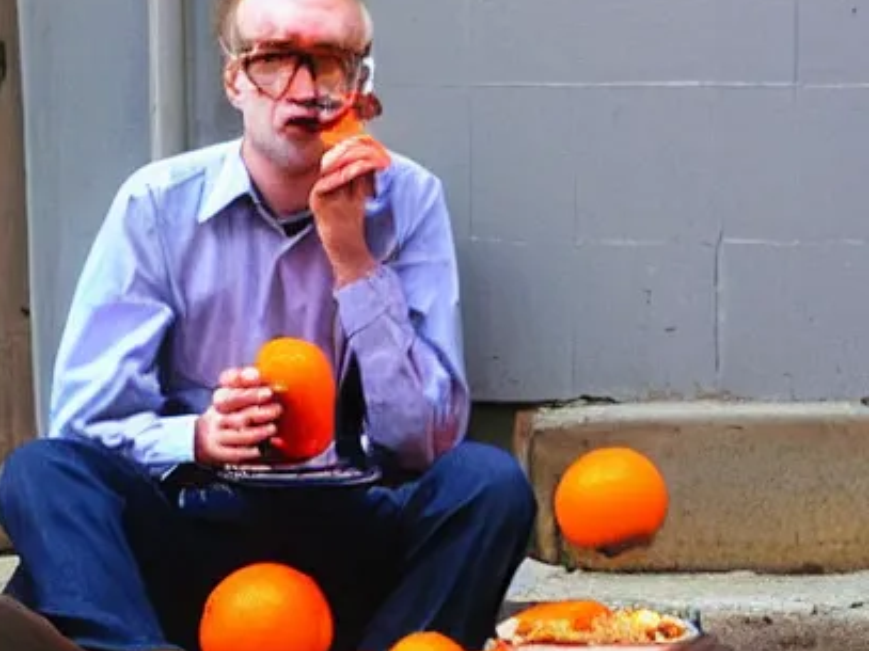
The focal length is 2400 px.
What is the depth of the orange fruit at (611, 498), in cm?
386.1
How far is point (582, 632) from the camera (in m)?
3.826
